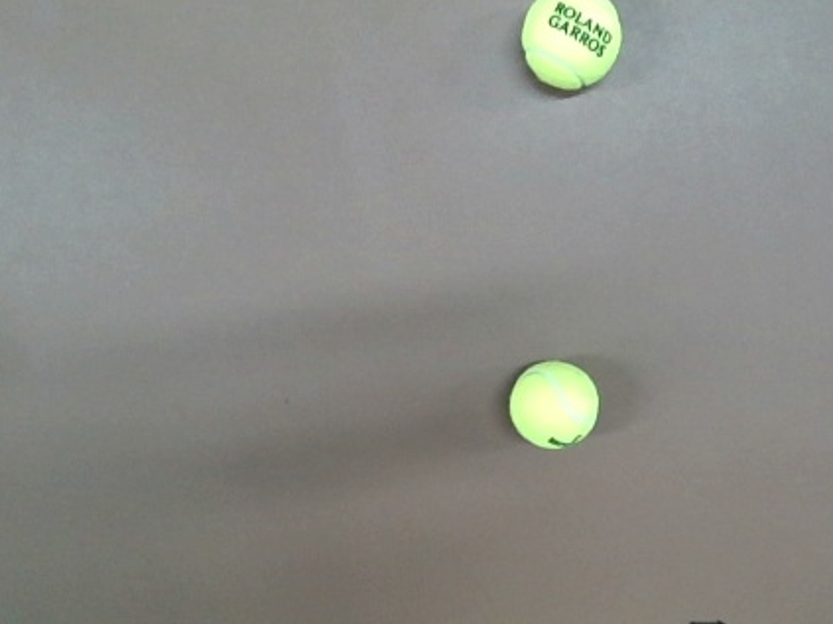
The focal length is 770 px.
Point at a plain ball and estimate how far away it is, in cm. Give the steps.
Pixel: (552, 404)
Edge pixels: (509, 405), (599, 405)
Size in the image = 599 − 509 = 90 px
Real size ≈ 6.8 cm
Depth = focal length × real size ÷ size in the image = 770 × 6.8 ÷ 90 = 58.2 cm
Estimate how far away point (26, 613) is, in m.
0.69
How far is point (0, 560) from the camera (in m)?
0.68
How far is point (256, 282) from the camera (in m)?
0.61
